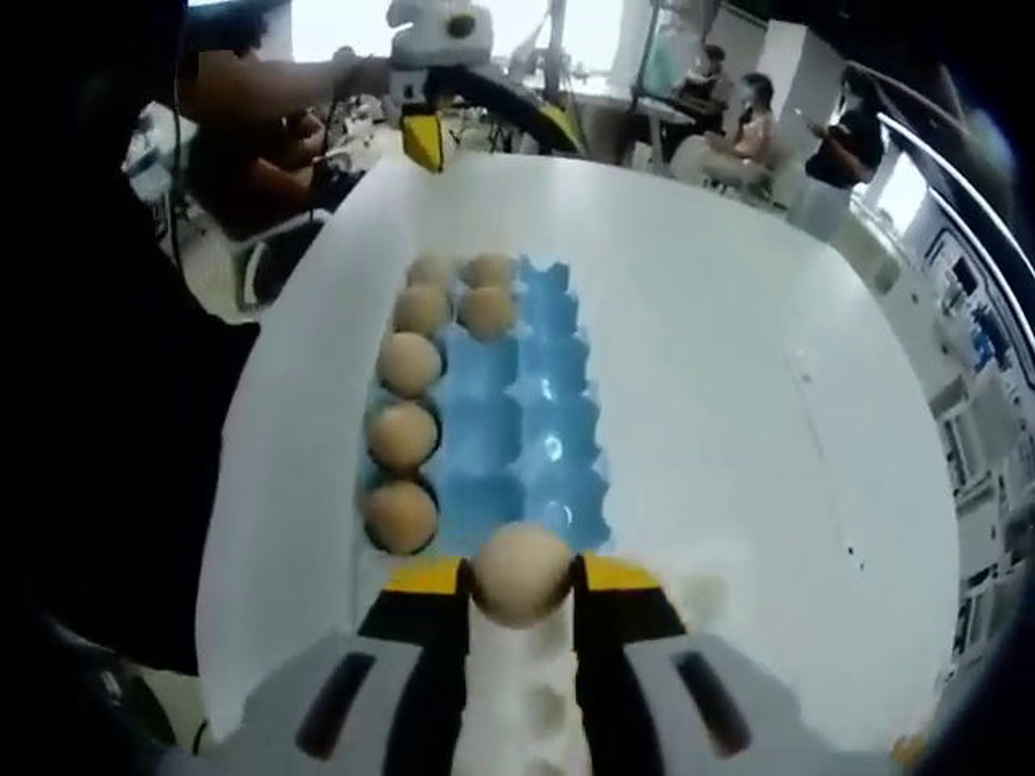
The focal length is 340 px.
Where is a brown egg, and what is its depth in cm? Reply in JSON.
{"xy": [400, 429], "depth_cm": 17.3}
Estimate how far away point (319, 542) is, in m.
0.176
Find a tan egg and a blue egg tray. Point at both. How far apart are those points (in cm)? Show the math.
Tan egg: pixel (523, 565), depth: about 10.4 cm
Blue egg tray: pixel (515, 456), depth: about 18.8 cm
Offset across the image: about 2.3 cm
Depth offset = 18.8 - 10.4 = 8.4 cm
Straight-line distance = sqrt(offset across the image^2 + depth offset^2) = sqrt(2.3^2 + 8.4^2) = 8.7 cm
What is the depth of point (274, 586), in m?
0.154
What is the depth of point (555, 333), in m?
0.249
